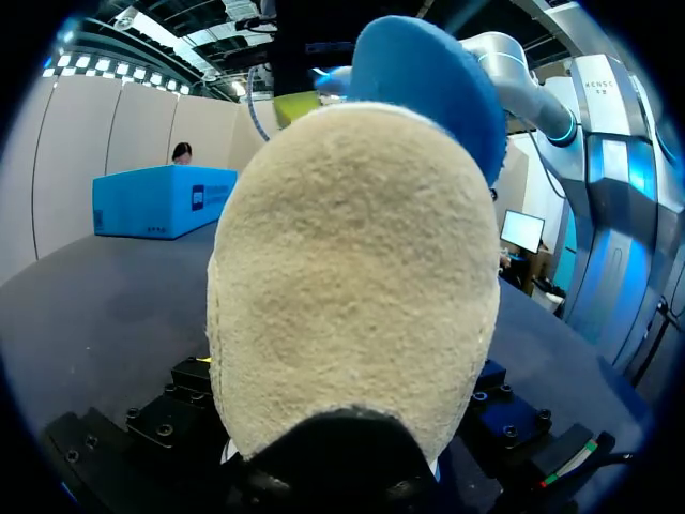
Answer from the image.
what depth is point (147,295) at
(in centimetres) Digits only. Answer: 16.6
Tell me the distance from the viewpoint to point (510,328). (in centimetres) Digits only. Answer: 19.8
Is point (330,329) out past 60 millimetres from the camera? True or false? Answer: False.
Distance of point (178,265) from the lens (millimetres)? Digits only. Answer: 246
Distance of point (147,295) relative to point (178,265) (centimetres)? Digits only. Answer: 8.8
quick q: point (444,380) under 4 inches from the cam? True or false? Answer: True.
